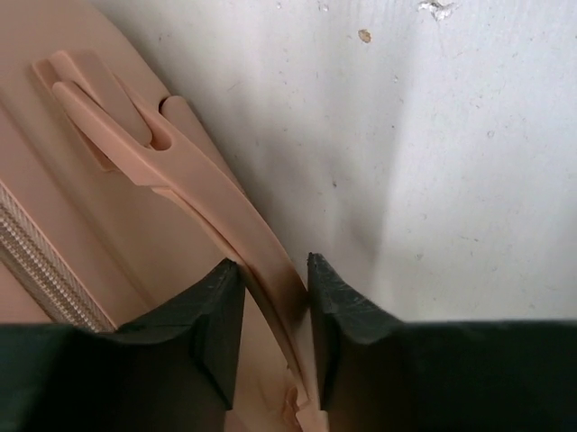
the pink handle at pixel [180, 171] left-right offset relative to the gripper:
left by 0.035 meters
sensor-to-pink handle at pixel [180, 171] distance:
0.131 meters
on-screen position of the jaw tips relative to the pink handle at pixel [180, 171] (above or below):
below
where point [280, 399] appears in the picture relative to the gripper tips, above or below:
below
